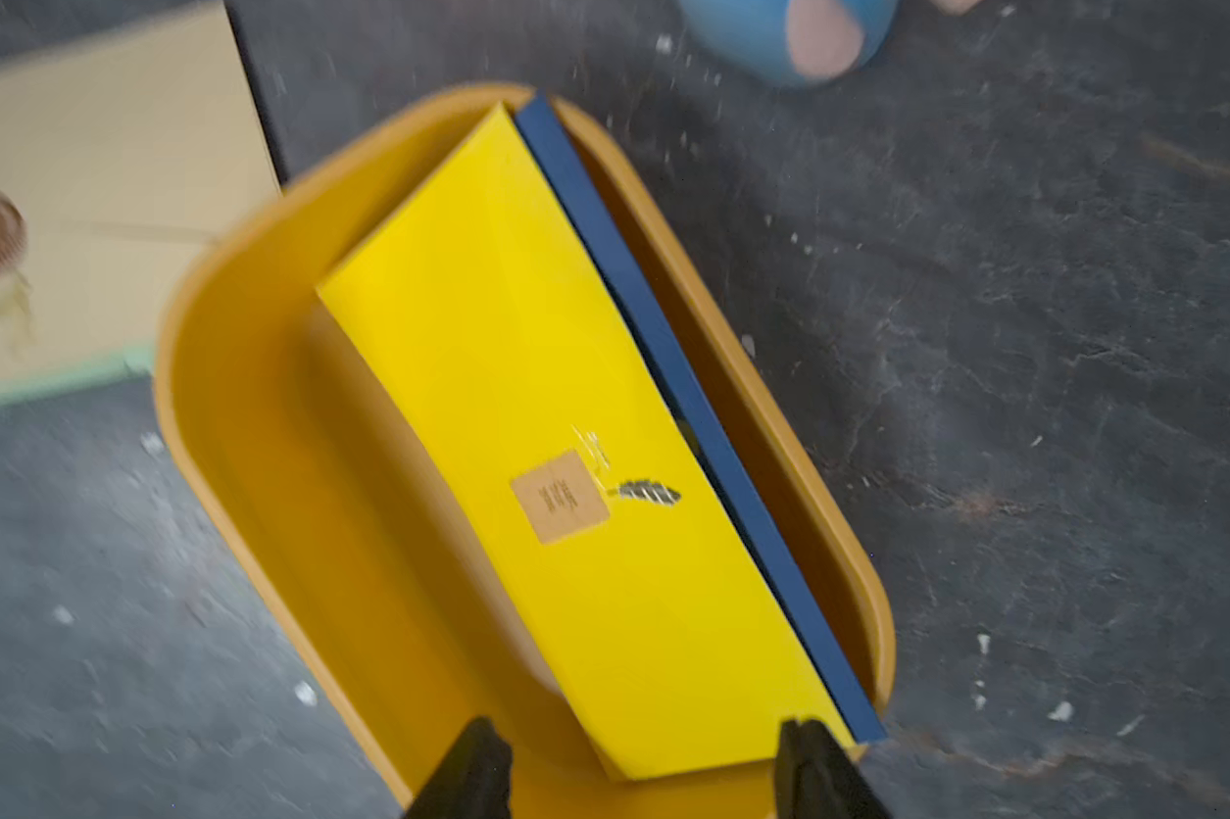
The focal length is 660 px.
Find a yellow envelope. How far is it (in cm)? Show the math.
Location: (562, 431)
Edges: (410, 199), (734, 762)
Size in pixels = sqrt((734 - 410)**2 + (762 - 199)**2) = 650 px
Actual size ~ 21.1 cm
Depth = focal length * actual size / size in pixels = 660 * 21.1 / 650 = 21.4 cm
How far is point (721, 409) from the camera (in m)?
0.213
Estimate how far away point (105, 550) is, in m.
0.255
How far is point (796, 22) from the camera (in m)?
0.206
